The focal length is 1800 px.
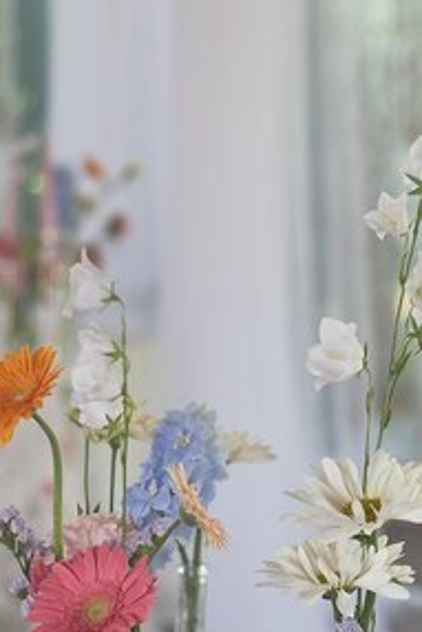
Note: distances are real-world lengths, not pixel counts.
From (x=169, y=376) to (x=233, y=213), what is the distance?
0.42m

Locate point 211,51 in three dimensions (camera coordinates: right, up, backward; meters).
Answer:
(0.00, 0.63, -4.37)

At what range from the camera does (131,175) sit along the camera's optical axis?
4354mm

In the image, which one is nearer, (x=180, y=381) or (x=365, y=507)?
(x=365, y=507)

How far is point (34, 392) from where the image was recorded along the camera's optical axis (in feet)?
3.92

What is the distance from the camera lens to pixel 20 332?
3.86 metres

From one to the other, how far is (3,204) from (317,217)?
1012mm

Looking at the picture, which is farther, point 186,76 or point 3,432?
point 186,76

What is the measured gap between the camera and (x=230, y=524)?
13.7ft

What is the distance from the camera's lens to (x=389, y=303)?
247 inches

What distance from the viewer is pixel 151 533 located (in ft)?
4.01

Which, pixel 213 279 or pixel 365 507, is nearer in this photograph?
pixel 365 507

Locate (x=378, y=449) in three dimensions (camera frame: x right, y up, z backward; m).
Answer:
(0.11, -0.09, -1.17)

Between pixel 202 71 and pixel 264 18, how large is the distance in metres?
0.20

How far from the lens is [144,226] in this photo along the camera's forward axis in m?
4.95

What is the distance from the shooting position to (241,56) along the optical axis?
437cm

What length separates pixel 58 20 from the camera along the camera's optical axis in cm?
507

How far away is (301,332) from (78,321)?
4.39 ft

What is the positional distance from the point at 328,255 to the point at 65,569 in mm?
4354

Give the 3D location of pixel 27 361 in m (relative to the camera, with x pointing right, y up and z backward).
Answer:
(-0.12, -0.03, -1.20)

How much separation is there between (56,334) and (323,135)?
8.14 ft
